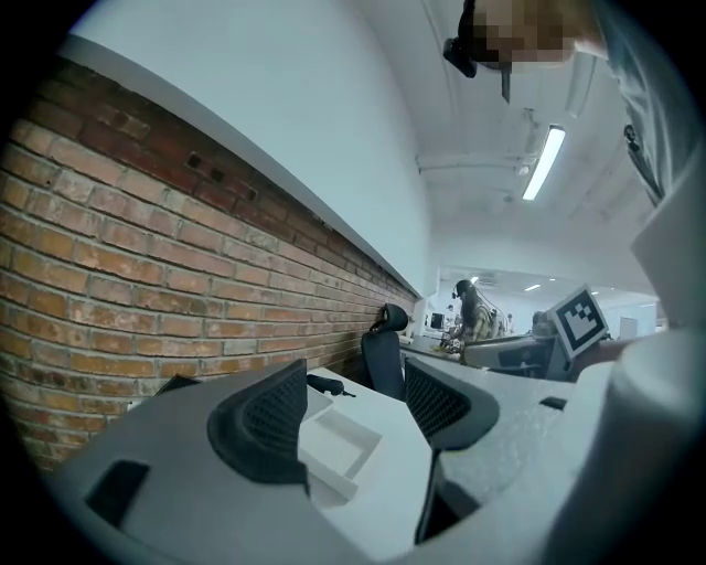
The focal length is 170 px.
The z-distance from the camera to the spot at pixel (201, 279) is thirty-four centimetres.
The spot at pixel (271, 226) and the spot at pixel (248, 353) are forty-three centimetres apart.
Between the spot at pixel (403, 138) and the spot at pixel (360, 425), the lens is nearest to the spot at pixel (360, 425).
